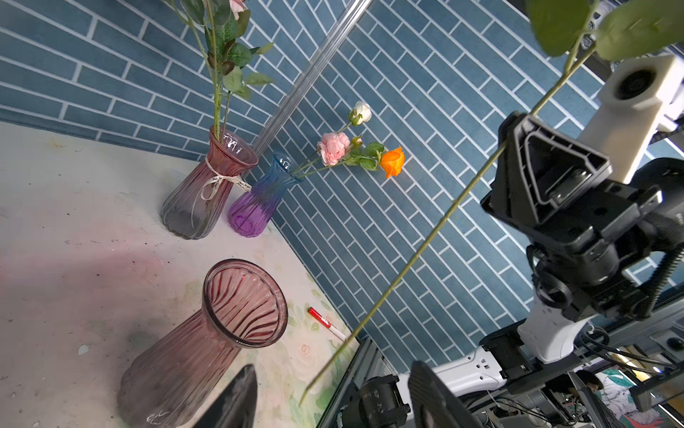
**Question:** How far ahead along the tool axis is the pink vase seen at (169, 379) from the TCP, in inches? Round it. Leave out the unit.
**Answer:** 4

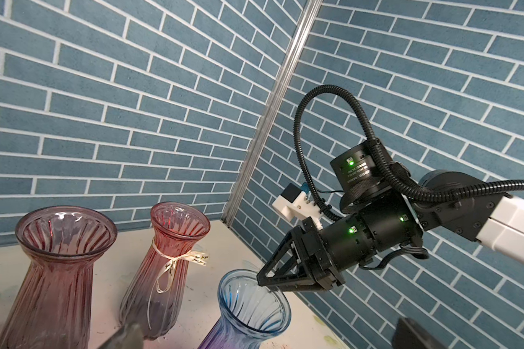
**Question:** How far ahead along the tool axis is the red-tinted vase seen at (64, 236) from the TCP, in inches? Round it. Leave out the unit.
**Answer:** 8

